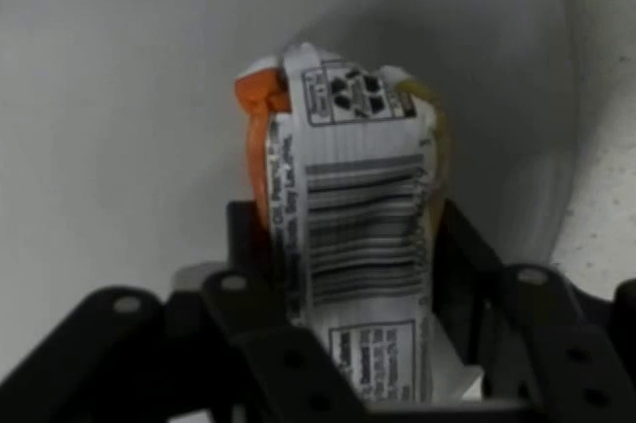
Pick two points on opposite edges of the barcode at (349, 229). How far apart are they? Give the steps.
Real size ~ 2.3 cm
Opposite edges: (309, 232), (420, 226)
Size in the image = sqrt((420 - 309)**2 + (232 - 226)**2) = 111 px
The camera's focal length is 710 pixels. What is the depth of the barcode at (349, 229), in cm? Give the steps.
Depth = focal length * real size / size in the image = 710 * 2.3 / 111 = 14.7 cm
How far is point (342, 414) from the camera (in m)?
0.085
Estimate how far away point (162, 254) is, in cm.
22.3
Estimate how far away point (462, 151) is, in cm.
22.1
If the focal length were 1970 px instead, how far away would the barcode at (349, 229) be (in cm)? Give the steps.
Depth = focal length * real size / size in the image = 1970 * 2.3 / 111 = 40.8 cm
